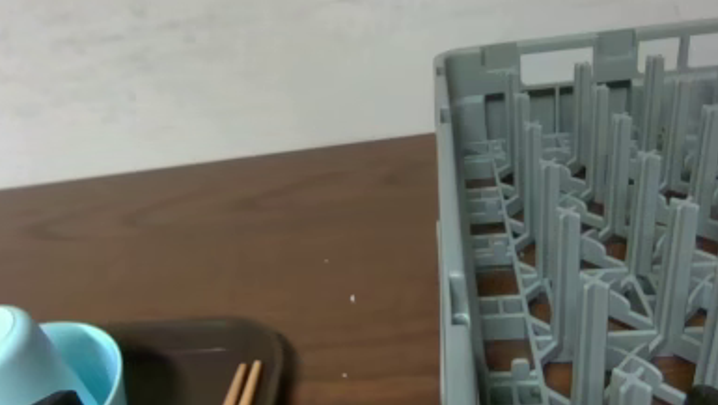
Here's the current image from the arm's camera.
For my depth test, please say which of pixel (124, 27) and pixel (573, 133) is the farther object. -> Pixel (124, 27)
For my depth test, please say which of pixel (340, 400) and pixel (472, 232) is the farther object. -> Pixel (472, 232)
For my depth test, please say which of pixel (655, 75) and pixel (90, 163) is the farther object. -> Pixel (90, 163)
How far into the scene is pixel (448, 349), counting from the camera? I need it in inches. A rough figure will do. Say it as you would aloud. -> Eight inches
Using depth, how far is pixel (340, 400) from pixel (655, 75)? I need it in inches. A rough figure will do. Say it as you would aloud. -> Thirteen inches
